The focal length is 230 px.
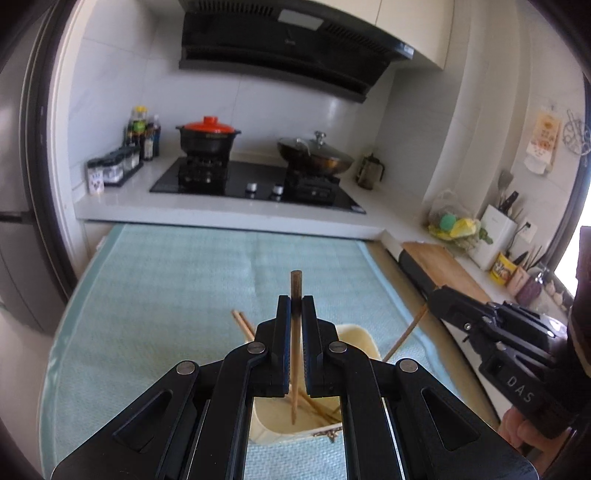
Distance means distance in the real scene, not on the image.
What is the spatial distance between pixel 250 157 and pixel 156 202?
0.623m

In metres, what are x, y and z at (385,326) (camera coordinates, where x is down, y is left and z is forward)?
(0.184, -0.205, 0.462)

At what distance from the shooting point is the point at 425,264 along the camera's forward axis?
0.580 metres

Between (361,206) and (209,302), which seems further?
(361,206)

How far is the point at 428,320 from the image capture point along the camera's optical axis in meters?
0.502

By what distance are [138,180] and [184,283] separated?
19.16 inches

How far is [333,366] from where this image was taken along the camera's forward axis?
2.87 inches

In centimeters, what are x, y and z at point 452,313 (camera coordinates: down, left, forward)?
(4.6, -10.7, 12.1)

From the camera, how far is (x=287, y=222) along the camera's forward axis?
2.151 feet

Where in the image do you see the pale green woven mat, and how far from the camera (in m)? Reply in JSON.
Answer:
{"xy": [167, 295], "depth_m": 0.391}

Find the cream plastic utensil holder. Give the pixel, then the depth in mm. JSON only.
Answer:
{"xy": [357, 336], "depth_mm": 282}

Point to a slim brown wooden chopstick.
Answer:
(294,353)

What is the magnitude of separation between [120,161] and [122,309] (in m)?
0.540

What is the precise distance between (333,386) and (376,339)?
0.425 metres

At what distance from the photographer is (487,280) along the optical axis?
653mm

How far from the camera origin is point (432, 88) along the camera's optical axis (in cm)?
70.3

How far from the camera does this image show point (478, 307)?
111mm

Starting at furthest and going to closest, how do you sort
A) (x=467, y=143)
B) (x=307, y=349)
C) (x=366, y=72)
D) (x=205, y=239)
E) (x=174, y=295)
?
(x=366, y=72), (x=467, y=143), (x=205, y=239), (x=174, y=295), (x=307, y=349)

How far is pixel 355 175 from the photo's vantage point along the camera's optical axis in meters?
1.231

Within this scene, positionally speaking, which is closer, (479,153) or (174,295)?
(174,295)
